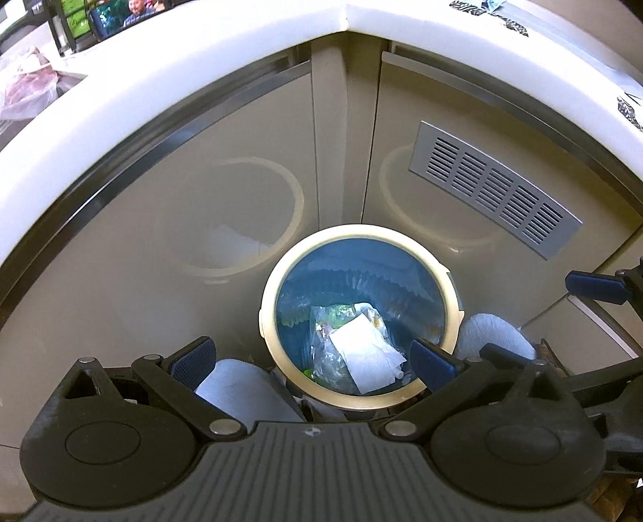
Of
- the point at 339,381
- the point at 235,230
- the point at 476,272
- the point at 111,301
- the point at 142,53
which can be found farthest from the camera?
the point at 339,381

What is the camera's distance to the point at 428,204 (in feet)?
1.419

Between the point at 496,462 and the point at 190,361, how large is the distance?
0.111 meters

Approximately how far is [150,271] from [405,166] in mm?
357

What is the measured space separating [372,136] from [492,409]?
41.5cm

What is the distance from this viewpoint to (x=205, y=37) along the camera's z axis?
170 millimetres

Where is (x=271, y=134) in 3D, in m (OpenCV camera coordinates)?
(-0.052, -0.149, 0.298)

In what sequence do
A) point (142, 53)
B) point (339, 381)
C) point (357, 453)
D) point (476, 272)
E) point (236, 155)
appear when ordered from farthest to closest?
point (339, 381)
point (476, 272)
point (236, 155)
point (142, 53)
point (357, 453)

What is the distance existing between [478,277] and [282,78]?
42.2 centimetres

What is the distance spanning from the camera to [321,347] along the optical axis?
594 millimetres

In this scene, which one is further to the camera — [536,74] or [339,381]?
[339,381]

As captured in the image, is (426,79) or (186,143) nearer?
(186,143)

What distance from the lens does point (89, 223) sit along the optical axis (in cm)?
17.7

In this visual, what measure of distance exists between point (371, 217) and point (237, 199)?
295 mm

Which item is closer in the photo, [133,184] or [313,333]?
[133,184]

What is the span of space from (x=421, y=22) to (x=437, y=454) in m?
0.334

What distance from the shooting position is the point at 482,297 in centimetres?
48.8

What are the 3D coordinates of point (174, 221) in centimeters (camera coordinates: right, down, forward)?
(-13.5, -4.8, 25.4)

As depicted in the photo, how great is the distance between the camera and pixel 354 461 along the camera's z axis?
1.99 inches

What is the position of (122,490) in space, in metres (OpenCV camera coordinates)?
(-0.036, 0.039, 0.035)

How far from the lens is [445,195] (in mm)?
399

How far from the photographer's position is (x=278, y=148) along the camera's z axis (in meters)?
0.322

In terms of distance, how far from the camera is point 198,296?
1.130ft
